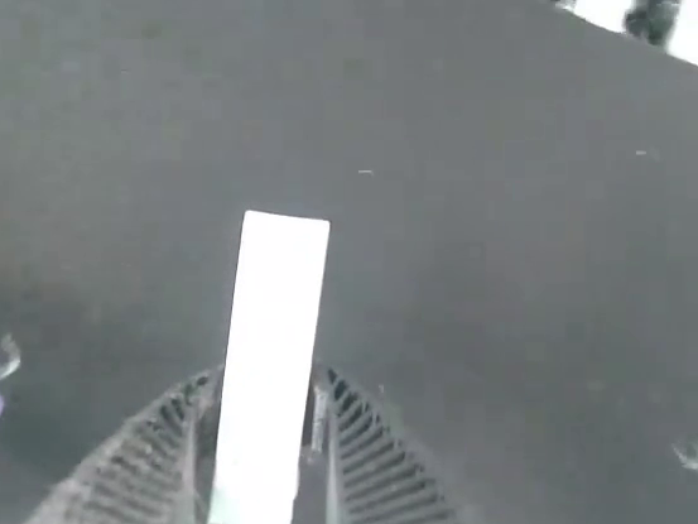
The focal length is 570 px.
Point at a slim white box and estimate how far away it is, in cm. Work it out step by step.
Location: (275, 289)
Edges: (224, 370), (310, 380)
Apparent size = sqrt((310 - 224)^2 + (380 - 370)^2) = 87 px
True size ≈ 1.8 cm
Distance from the camera = focal length * true size / apparent size = 570 * 1.8 / 87 = 11.8 cm
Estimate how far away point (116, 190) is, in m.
0.240
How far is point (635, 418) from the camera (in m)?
0.255
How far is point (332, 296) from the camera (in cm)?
24.7
